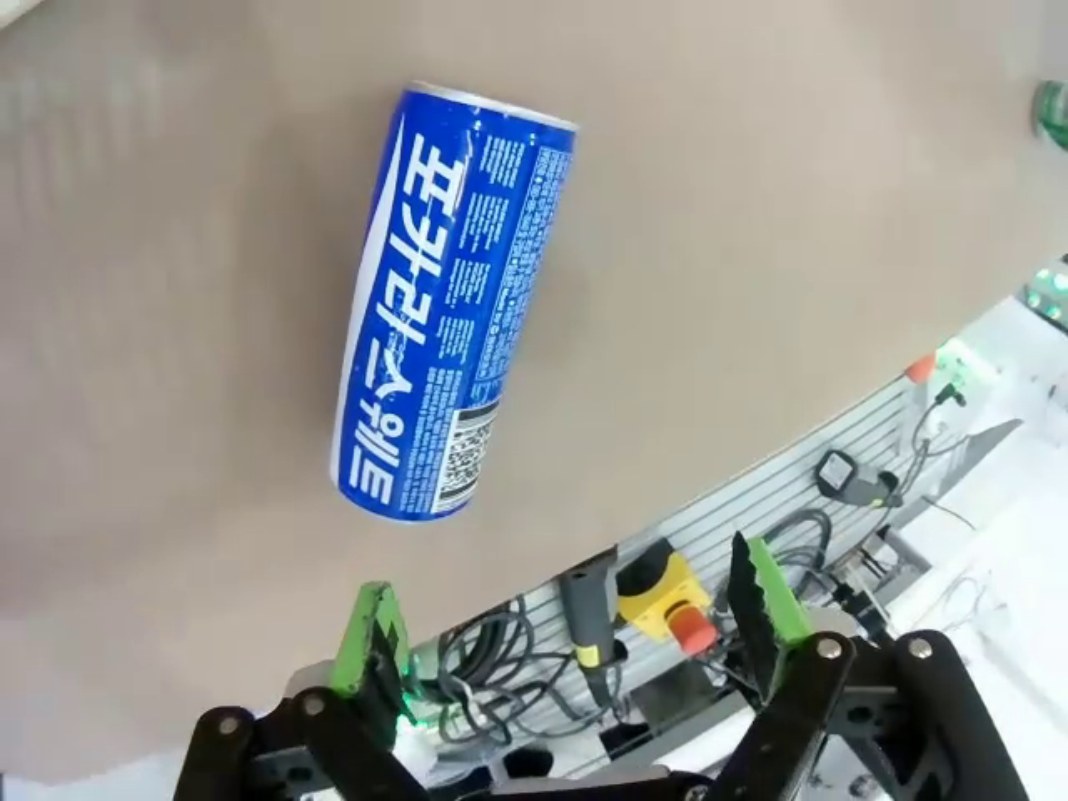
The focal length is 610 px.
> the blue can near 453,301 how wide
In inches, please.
2.0 in
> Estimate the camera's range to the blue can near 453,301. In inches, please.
6.3 in
